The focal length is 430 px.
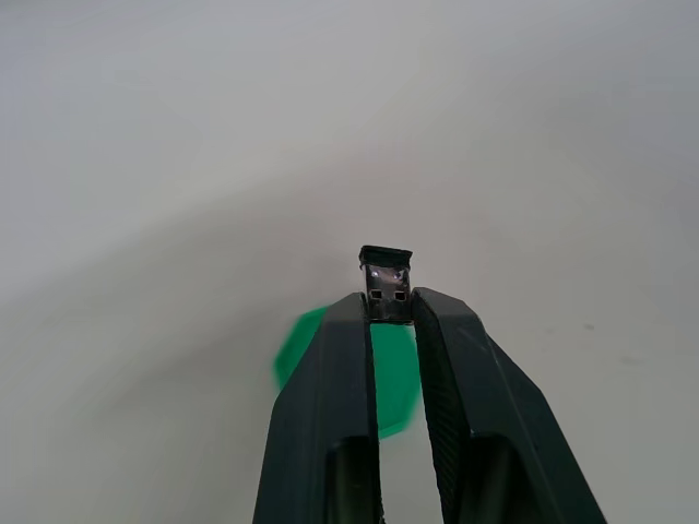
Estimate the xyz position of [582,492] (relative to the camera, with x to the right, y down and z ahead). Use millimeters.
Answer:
(30, 30, 55)

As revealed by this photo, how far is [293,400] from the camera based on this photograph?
0.065 meters

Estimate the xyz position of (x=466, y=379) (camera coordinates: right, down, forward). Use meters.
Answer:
(0.018, 0.018, 0.066)

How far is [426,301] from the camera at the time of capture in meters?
0.090

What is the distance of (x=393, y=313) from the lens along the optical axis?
0.103 meters

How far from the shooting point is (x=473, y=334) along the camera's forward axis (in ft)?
0.240

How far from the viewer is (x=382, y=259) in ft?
0.363

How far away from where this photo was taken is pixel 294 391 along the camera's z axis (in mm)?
66

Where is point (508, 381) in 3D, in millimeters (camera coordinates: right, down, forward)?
(24, 19, 66)

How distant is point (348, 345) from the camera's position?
7.0 centimetres

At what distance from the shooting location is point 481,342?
7.1 centimetres

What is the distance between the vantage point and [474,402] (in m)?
0.063
